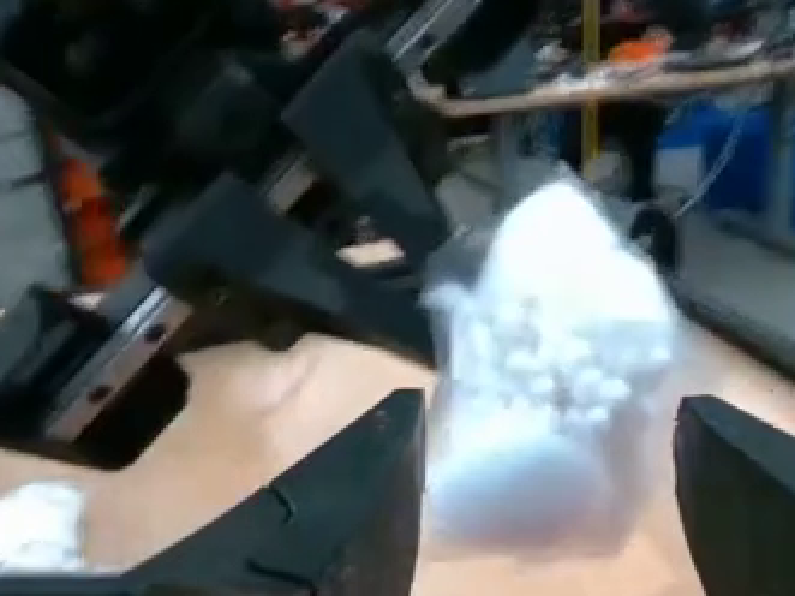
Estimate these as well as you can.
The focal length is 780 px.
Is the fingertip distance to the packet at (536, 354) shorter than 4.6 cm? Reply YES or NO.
YES
